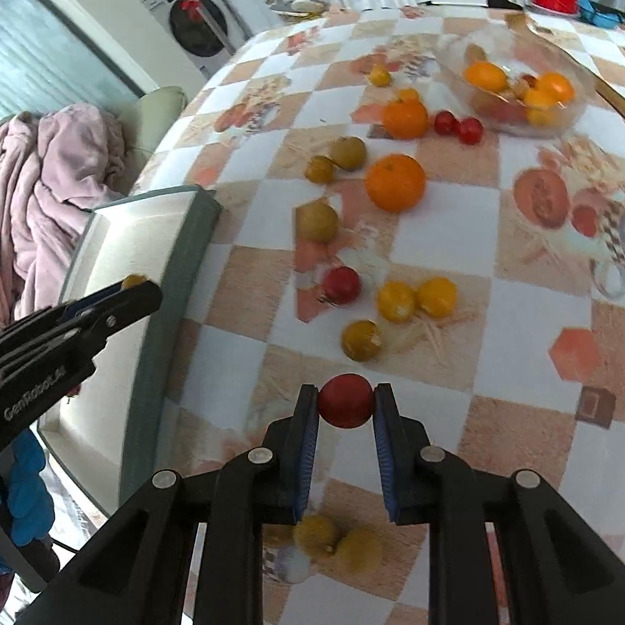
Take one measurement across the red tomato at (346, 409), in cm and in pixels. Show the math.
Actual size ≈ 2.1 cm
Endpoints: (346, 374), (346, 429)
Apparent size = 429 − 374 = 55 px
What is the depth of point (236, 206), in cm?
25.5
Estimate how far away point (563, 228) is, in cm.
16.1
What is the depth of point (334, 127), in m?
0.25
